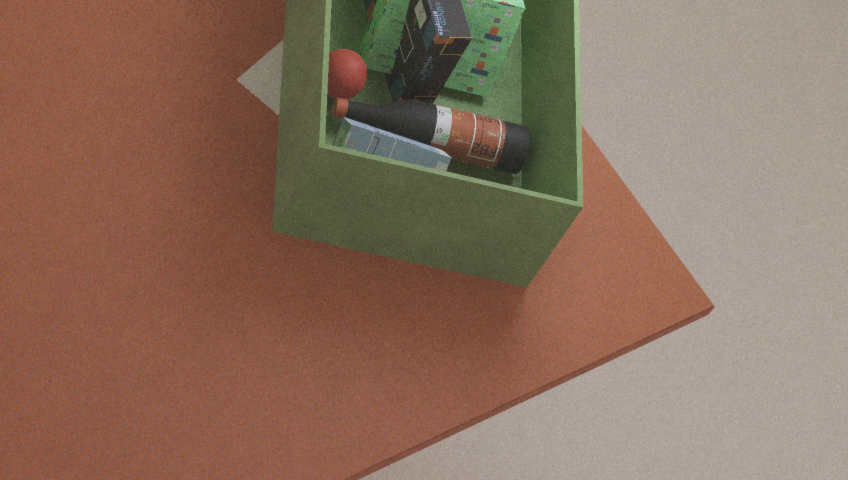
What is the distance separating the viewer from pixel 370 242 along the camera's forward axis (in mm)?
4076

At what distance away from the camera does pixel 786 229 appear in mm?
5719

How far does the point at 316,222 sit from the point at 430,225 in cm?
16.6

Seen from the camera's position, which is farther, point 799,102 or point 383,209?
point 799,102

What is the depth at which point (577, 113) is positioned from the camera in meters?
4.09

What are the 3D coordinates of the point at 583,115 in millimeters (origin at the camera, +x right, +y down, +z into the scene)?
(327, -255, 5697)

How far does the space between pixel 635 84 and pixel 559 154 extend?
1701 mm

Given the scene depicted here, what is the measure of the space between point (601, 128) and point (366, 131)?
1.70 m

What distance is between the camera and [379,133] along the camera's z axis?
4062 millimetres

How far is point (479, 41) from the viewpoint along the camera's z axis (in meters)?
4.25

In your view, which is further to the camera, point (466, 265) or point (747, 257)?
point (747, 257)

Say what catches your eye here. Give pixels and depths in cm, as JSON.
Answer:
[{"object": "box", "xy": [388, 145], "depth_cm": 407.3}]

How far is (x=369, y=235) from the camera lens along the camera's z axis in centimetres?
406.1

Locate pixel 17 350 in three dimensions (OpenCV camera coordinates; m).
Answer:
(-0.556, 0.151, 3.799)

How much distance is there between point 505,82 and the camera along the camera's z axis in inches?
172.12

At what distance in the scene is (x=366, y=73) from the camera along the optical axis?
4.18m

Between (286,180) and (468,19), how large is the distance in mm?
413

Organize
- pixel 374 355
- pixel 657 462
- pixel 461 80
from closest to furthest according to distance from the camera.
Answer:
pixel 374 355 < pixel 461 80 < pixel 657 462
